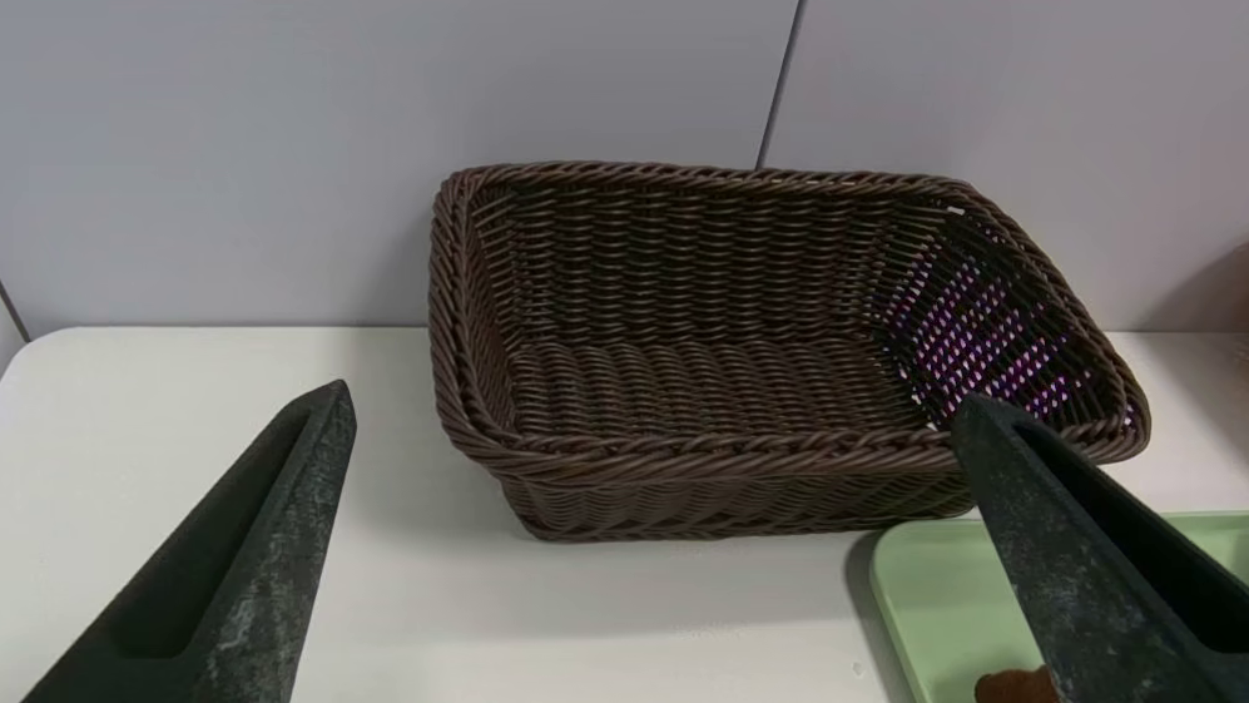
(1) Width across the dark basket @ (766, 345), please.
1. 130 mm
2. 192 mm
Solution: 2
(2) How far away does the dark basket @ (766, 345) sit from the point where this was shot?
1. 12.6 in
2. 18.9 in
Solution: 2
